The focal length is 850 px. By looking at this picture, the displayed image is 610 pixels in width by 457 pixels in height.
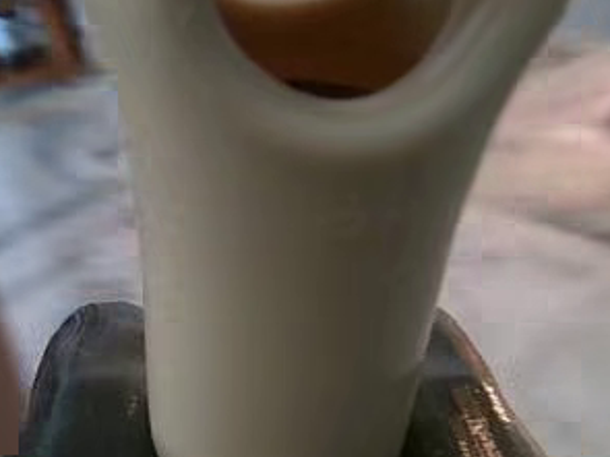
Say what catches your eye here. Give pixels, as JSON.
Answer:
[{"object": "broom handle", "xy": [309, 313]}]

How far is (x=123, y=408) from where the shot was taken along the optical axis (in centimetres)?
6.8

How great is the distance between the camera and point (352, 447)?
0.202 feet

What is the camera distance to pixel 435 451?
69 mm

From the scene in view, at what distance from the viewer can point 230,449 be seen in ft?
0.198

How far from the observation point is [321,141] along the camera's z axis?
0.252 ft

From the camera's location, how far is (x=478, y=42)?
3.18 inches

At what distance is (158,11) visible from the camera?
7.4 centimetres

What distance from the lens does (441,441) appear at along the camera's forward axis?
0.070 m

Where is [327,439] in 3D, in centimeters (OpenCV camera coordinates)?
(0.2, 1.5, 6.0)
